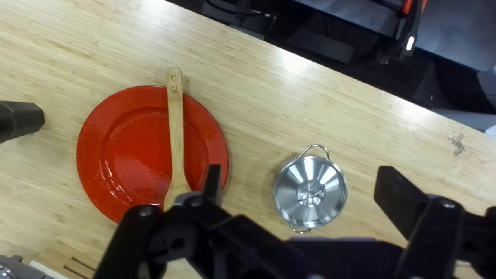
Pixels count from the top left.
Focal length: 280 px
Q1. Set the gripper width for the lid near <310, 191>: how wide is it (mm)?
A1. around 120 mm

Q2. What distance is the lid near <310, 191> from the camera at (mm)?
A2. around 460 mm

